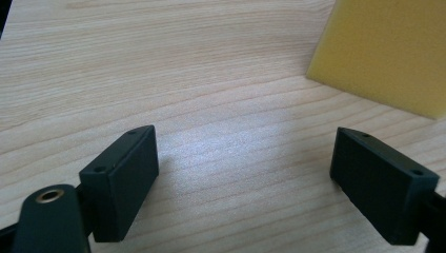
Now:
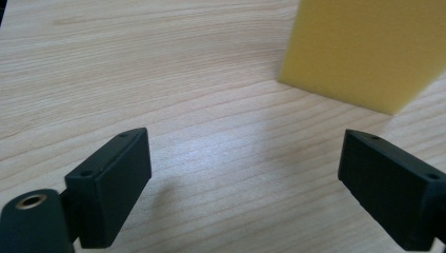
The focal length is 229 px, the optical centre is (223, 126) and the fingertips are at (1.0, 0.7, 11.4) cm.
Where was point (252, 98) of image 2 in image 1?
[279, 95]
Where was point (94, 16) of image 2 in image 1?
[108, 1]
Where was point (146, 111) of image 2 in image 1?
[163, 104]
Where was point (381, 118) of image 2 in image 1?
[422, 122]
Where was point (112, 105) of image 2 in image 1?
[125, 97]
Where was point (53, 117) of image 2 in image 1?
[62, 107]
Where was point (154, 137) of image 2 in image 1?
[169, 133]
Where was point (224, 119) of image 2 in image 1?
[248, 117]
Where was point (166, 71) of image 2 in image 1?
[185, 61]
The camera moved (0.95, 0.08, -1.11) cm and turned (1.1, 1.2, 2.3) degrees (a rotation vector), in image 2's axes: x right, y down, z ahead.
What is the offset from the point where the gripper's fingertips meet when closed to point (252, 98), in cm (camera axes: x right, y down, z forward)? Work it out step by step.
Match in image 1: (279, 95)
Lens distortion: small
Without the rotation = (279, 95) rotated by (-1.1, -1.2, -2.3) degrees = (273, 97)
Disparity in x = 273 - 252 = 21 px
Pixels from centre = 273 - 223 = 50 px
Depth = (focal length * move right - pixels from centre * move ahead) / disparity = (229 * 0.95 - 50 * (-1.11)) / 21 = (217.55 - (-55.5)) / 21 = 273.05 / 21 = 13.0 cm
Right of the camera = (x - centre x) * depth / focal length = (252 - 223) * 13.0 / 229 = 1.6 cm
Down from the camera = (y - centre y) * depth / focal length = (98 - 126) * 13.0 / 229 = -1.6 cm
Offset = (right, down, depth) - fingertips = (1.6, -1.6, 13.0) - (1.0, 0.7, 11.4) = (0.6, -2.3, 1.6) cm
If I closed now, would that point be between the fingertips? no
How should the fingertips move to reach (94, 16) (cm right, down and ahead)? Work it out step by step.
Match in image 1: (108, 1)
Lens distortion: small
Without the rotation = (108, 1) rotated by (-1.1, -1.2, -2.3) degrees = (98, 10)
Disparity in y = 10 - 16 = -6 px, too small to triangulate
Estimated depth: about 17.2 cm
Right of the camera: about -9.8 cm
Down from the camera: about -8.4 cm
Offset = (right, down, depth) - fingertips = (-9.8, -8.4, 17.2) - (1.0, 0.7, 11.4) = (-10.8, -9.1, 5.8) cm
If I closed now, would that point be between the fingertips? no
